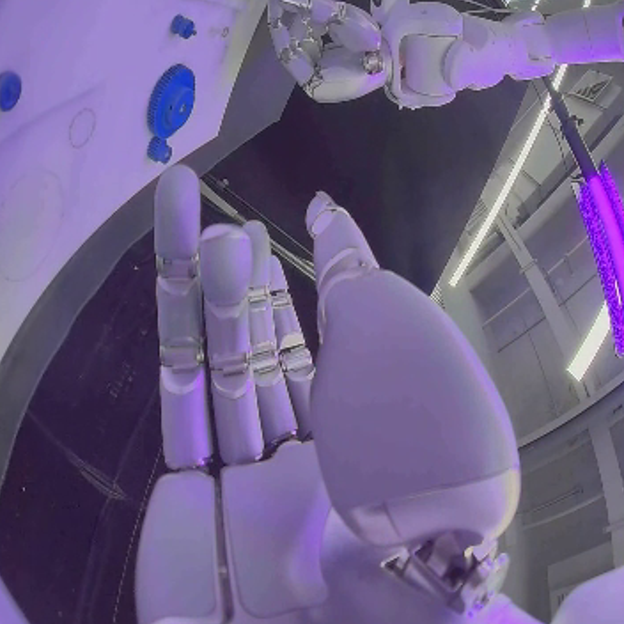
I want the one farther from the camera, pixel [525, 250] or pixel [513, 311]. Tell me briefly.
Depth comparison of pixel [525, 250] and pixel [513, 311]: the farther is pixel [513, 311].
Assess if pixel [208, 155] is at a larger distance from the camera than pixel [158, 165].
yes
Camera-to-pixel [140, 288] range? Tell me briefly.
Measured from the camera, pixel [140, 288] is 0.722 m away.
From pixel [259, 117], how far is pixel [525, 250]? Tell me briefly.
Pixel [525, 250] lies at a distance from pixel [259, 117] of about 2.511 m.
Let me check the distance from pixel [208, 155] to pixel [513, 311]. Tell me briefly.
Taking depth into account, pixel [208, 155] and pixel [513, 311] are 2.961 m apart.
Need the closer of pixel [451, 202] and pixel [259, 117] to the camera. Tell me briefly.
Out of pixel [451, 202] and pixel [259, 117], closest to the camera is pixel [259, 117].
